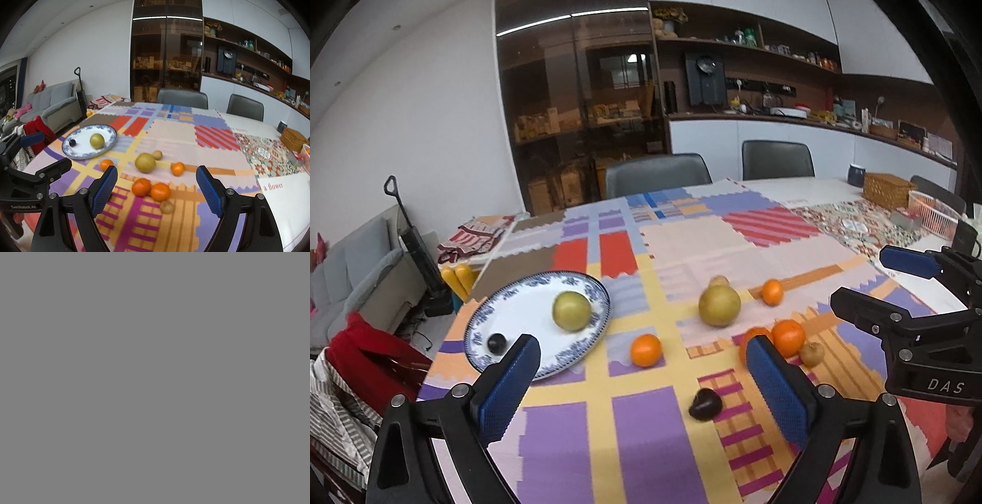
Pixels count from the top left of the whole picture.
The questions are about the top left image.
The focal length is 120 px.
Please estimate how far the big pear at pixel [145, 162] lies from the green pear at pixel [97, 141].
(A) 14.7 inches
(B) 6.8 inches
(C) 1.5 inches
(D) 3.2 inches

B

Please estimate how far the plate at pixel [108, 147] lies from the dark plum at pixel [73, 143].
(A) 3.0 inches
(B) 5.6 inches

B

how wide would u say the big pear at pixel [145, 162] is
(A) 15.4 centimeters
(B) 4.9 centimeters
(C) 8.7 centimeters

B

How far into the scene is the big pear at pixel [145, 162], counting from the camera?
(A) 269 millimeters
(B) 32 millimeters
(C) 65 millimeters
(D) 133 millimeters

A

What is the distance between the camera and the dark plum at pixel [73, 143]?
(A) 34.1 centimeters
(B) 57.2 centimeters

A

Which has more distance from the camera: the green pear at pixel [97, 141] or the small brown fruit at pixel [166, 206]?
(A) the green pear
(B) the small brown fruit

A

